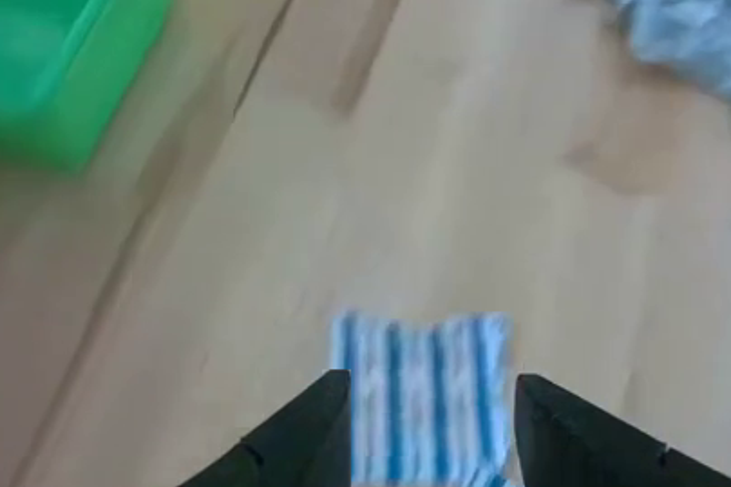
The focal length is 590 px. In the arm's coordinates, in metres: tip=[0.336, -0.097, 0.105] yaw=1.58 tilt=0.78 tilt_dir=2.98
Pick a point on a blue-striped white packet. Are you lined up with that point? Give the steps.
Blue-striped white packet: pixel (429, 410)
Spot straight below the gripper: (368, 466)
Gap right in the image ≈ 0.021 m
Gap up in the image ≈ 0.020 m
Image right, in the arm's axes = (cos(yaw), sin(yaw)) = (cos(1.58), sin(1.58)) = (-0.009, 1.000)
Image up, in the arm's axes = (-sin(yaw), cos(yaw)) = (-1.000, -0.009)
Move = gap right * image right + gap up * image up = 0.021 * (-0.009, 1.000) + 0.020 * (-1.000, -0.009) = (-0.020, 0.021) m
Goal = tip + move = (0.336, -0.097) + (-0.020, 0.021) = (0.316, -0.076) m
Length of the move = sqrt((-0.020)^2 + 0.021^2) = 0.029 m
Lined up (within 0.02 m)? 0.029 >= 0.02, so no
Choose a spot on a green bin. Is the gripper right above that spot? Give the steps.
Green bin: pixel (24, 37)
Spot straight below the gripper: (368, 466)
Gap right in the image ≈ -0.143 m
Gap up in the image ≈ 0.163 m
Image right, in the arm's axes = (cos(yaw), sin(yaw)) = (cos(1.58), sin(1.58)) = (-0.009, 1.000)
Image up, in the arm's axes = (-sin(yaw), cos(yaw)) = (-1.000, -0.009)
Move = gap right * image right + gap up * image up = -0.143 * (-0.009, 1.000) + 0.163 * (-1.000, -0.009) = (-0.162, -0.144) m
Goal = tip + move = (0.336, -0.097) + (-0.162, -0.144) = (0.174, -0.241) m
Length of the move = sqrt((-0.162)^2 + (-0.144)^2) = 0.217 m
Lined up (within 0.02 m)? 0.217 >= 0.02, so no
